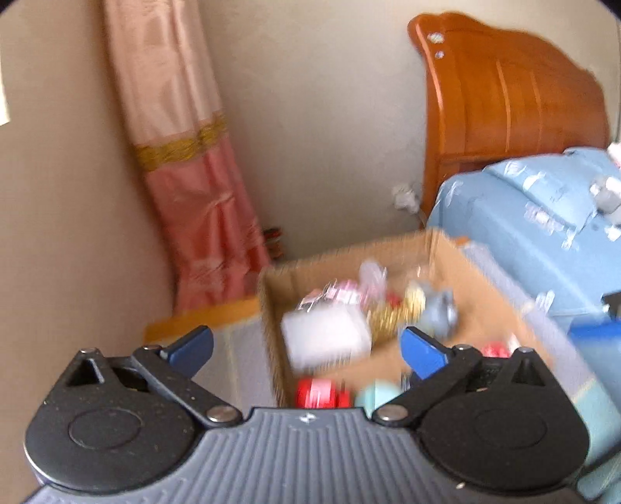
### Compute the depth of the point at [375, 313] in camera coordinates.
31.1 centimetres

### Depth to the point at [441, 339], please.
27.1 centimetres

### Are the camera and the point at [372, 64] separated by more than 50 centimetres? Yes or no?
Yes

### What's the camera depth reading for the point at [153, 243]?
62.4 centimetres

